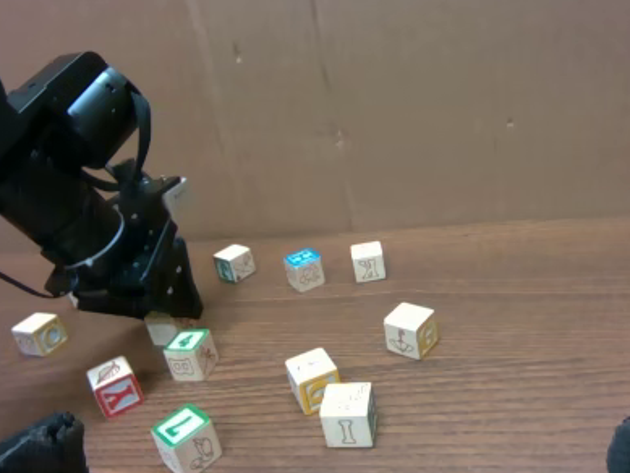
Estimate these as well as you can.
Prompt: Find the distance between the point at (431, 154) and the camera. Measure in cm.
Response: 59.4 centimetres

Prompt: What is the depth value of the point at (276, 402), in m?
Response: 0.392 metres

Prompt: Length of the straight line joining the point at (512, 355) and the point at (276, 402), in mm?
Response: 181 millimetres

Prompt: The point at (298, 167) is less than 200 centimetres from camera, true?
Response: yes

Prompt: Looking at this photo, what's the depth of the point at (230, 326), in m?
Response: 0.504 metres

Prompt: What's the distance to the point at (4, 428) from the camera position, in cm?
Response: 43.1 centimetres

